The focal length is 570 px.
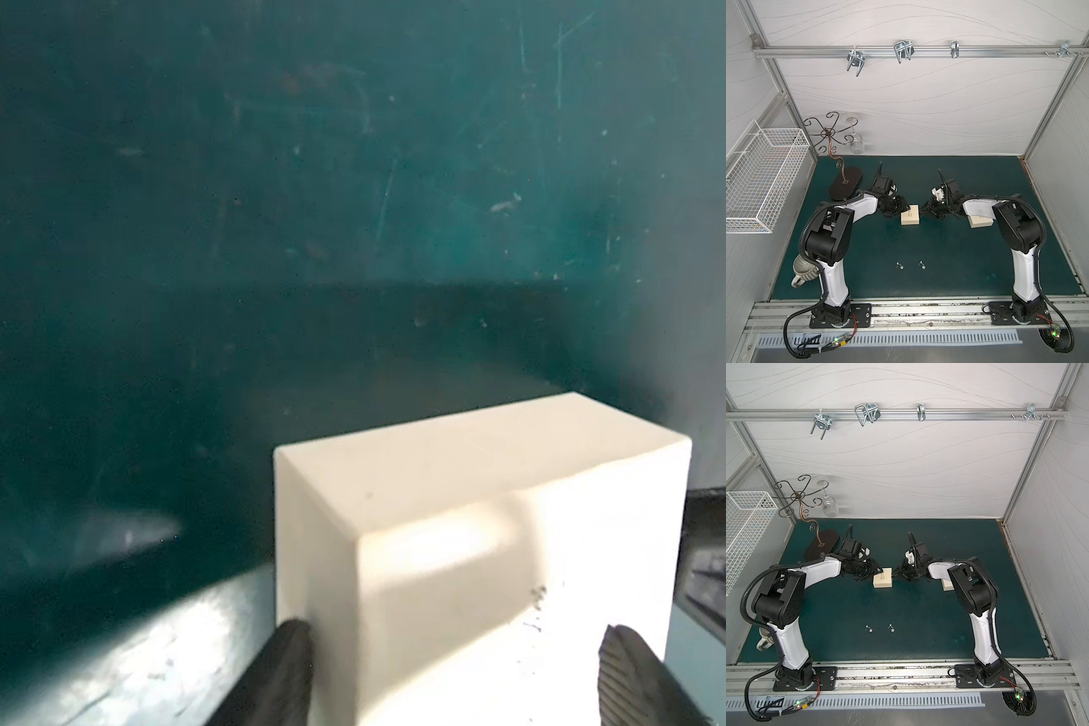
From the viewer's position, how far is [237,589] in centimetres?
11.1

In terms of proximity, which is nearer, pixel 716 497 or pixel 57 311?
pixel 57 311

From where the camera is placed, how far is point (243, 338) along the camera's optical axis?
10.1 cm

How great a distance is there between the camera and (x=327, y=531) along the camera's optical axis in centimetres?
8.6

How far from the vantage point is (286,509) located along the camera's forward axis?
103 millimetres

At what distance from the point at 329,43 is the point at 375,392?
5.9cm

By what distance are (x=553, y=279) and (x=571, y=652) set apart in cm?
7.4

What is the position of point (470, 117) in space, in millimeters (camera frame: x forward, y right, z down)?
(110, 22, -46)

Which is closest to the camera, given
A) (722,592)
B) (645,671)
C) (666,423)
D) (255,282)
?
(645,671)

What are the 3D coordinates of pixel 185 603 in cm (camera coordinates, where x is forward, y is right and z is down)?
(10.7, -2.9, 3.9)

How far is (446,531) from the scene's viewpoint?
0.083 m

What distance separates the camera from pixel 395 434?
0.113 m

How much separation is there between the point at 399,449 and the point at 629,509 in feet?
0.146

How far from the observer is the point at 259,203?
0.097 metres

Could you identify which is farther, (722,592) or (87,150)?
(722,592)

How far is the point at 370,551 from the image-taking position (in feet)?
0.257

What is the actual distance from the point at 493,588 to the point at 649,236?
0.328 feet

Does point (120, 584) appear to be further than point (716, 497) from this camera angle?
No

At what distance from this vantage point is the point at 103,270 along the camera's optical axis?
90mm

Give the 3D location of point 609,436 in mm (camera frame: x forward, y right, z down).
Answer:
(109, 50, 14)

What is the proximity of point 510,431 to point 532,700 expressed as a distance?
0.045 meters

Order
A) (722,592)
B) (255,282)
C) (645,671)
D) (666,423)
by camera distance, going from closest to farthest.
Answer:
(645,671)
(255,282)
(722,592)
(666,423)

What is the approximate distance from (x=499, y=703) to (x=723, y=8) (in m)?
0.165
